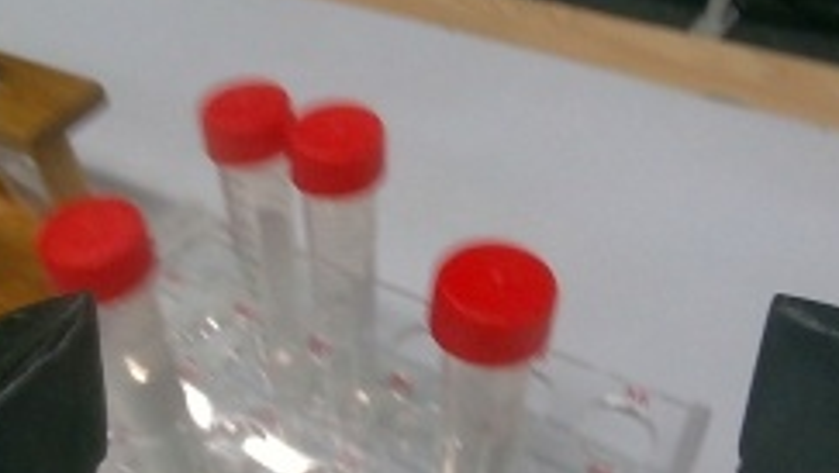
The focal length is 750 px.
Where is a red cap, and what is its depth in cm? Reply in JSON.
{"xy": [492, 302], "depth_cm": 12.1}
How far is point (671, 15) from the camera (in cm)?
165.3
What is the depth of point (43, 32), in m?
0.47
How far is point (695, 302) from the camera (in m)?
0.28
